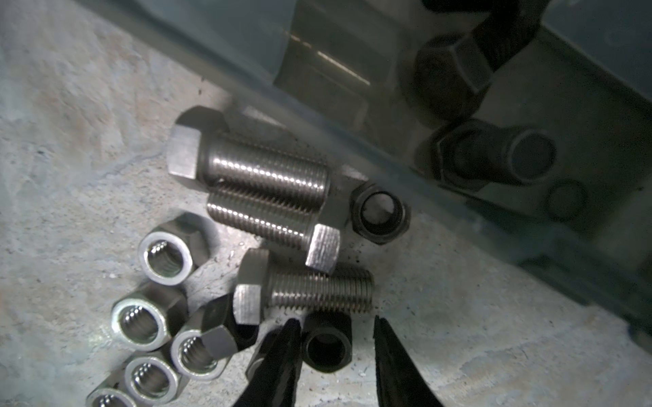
At what distance from the camera does the black nut located at (328, 343) appear?
Approximately 3.8 inches.
Say which is more distant from the camera: point (128, 386) or point (266, 170).
Point (128, 386) is more distant.
How far does point (595, 372) lie from the point of view of this shot?
The depth is 4.0 inches.
Estimate the distance from the camera to point (466, 336).
I'd say 4.0 inches.
Say which is more distant from the camera: point (433, 25) or point (84, 373).
I think point (84, 373).
